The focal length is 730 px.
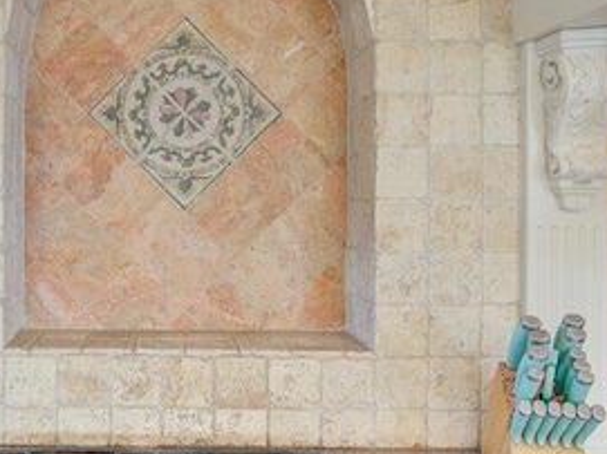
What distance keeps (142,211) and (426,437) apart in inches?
30.2

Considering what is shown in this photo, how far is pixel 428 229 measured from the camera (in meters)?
1.51

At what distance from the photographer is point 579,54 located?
141 cm

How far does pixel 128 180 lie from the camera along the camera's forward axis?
1.64 metres

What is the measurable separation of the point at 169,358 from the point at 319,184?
0.56m

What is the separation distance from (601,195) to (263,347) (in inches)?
27.5

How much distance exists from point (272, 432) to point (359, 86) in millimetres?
753

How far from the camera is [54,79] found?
5.25ft

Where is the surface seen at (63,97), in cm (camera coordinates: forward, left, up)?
(161, 55, 30)

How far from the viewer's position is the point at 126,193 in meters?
1.63

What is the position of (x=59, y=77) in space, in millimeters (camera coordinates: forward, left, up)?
(1602, 561, 346)

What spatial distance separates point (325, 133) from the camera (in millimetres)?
1717

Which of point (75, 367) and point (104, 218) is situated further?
point (104, 218)

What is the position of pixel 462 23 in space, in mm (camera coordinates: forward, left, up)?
(1523, -297, 398)

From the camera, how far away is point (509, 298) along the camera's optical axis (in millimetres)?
1519

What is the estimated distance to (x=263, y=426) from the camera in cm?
143

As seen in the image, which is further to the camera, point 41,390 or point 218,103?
point 218,103

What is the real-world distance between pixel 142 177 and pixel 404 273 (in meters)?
0.62

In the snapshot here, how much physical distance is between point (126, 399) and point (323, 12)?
0.97 metres

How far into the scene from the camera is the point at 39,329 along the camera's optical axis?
156 centimetres
